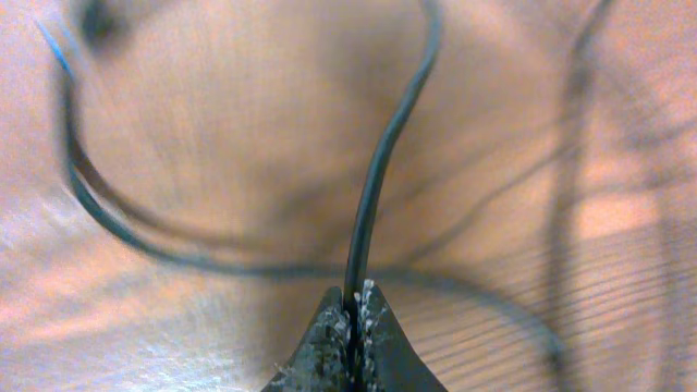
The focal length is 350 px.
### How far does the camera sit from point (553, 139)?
16.1 cm

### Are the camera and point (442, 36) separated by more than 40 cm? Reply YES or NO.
NO

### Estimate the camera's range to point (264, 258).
13.2 cm

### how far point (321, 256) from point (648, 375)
13.9 cm

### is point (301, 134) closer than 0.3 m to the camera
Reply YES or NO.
YES

